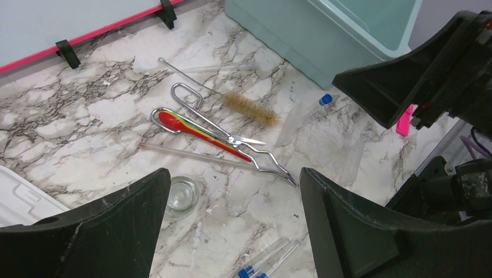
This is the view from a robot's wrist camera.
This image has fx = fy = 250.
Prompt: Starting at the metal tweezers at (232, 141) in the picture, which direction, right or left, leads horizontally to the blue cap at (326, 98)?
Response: right

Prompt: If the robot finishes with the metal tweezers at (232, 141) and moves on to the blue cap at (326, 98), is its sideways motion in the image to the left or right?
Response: right

